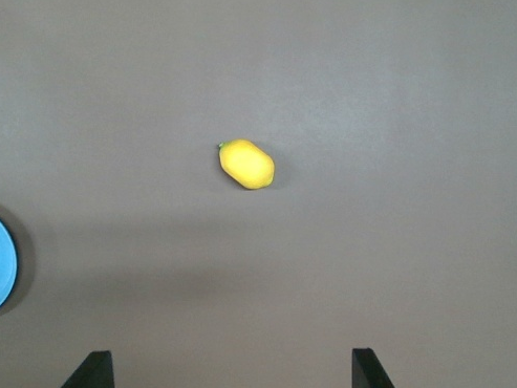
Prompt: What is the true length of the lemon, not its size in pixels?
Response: Around 9.3 cm

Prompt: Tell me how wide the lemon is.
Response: Around 5.7 cm

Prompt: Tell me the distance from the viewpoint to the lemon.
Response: Around 57.5 cm

